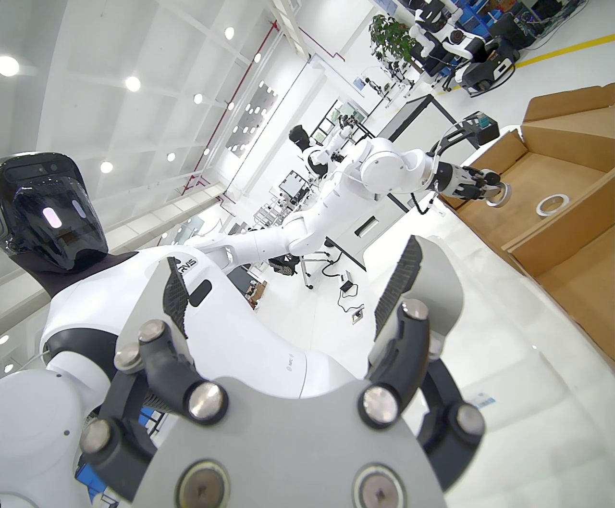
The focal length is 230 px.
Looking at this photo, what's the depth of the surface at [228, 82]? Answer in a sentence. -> Measured from the camera, the surface at [228, 82] is 501.5 centimetres away.
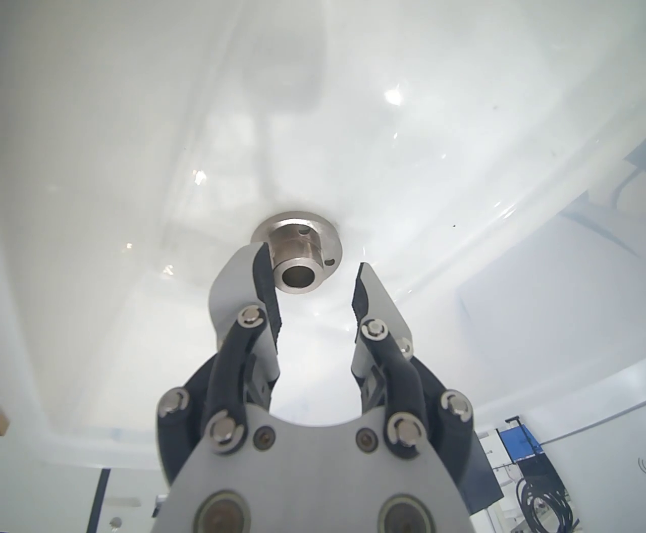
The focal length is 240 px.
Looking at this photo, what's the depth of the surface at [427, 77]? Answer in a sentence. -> Measured from the camera, the surface at [427, 77] is 9.6 centimetres away.
